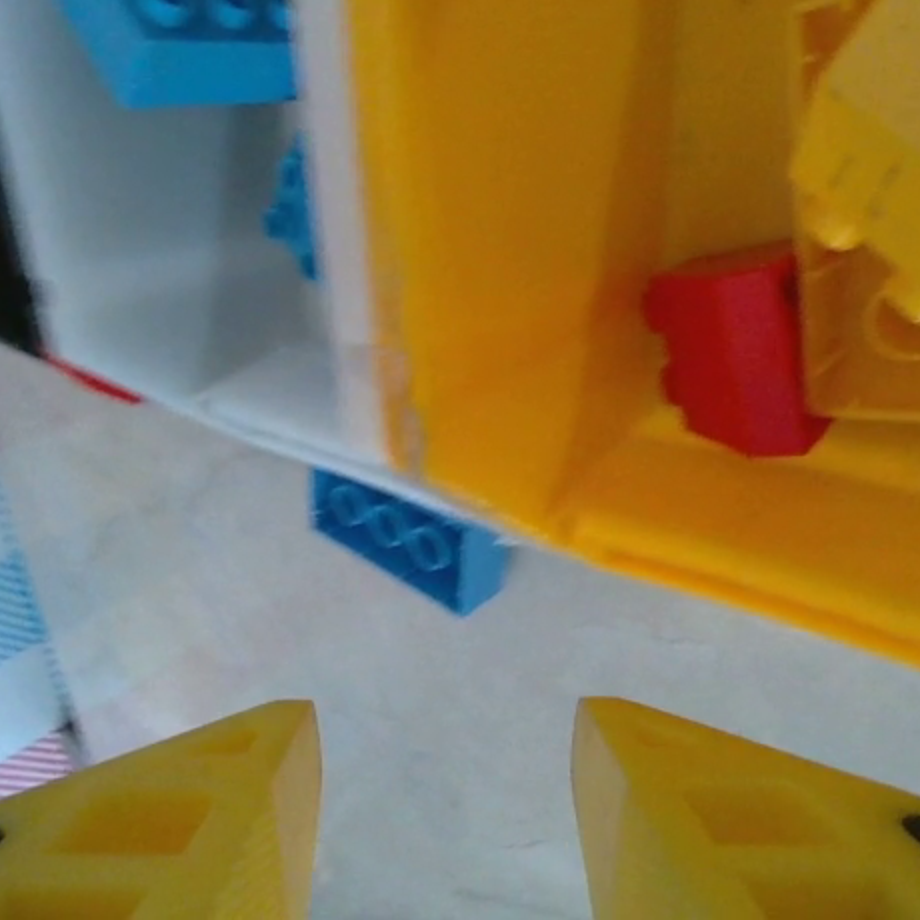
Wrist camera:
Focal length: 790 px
If a fog effect that thickens with distance were added to this image, which of the blue brick at (447, 559) or the red lego at (727, 315) would look more washed out?
=> The blue brick
If the box drawn around the blue brick at (447, 559) is expanded until it covers the red lego at (727, 315) too, which vertical edge of the box stays where it was, the right or left one?
=> Left
A puck slides from the red lego at (727, 315) horizontally toward the left border of the image. Will it go over the image's central vertical line?
=> Yes
Sorting objects by depth in ascending order, with depth measured from the camera, which comes first, the blue brick at (447, 559) or the red lego at (727, 315)?
=> The red lego
Trimming the image upward from its lower edge, which of the red lego at (727, 315) or the blue brick at (447, 559) is the last to be trimmed off?
=> The red lego
